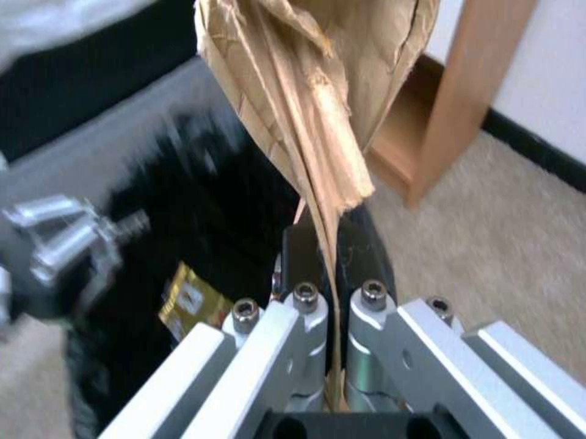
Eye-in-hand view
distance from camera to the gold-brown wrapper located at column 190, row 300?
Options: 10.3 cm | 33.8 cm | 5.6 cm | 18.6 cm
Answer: 33.8 cm
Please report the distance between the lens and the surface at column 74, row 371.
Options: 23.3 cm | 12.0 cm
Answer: 23.3 cm
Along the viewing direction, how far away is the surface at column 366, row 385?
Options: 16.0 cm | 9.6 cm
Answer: 9.6 cm
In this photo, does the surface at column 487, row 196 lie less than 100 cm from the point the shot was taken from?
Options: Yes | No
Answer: Yes
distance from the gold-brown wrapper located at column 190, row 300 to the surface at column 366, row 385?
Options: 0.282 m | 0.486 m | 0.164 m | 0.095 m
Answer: 0.282 m
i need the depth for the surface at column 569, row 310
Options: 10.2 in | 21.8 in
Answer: 21.8 in
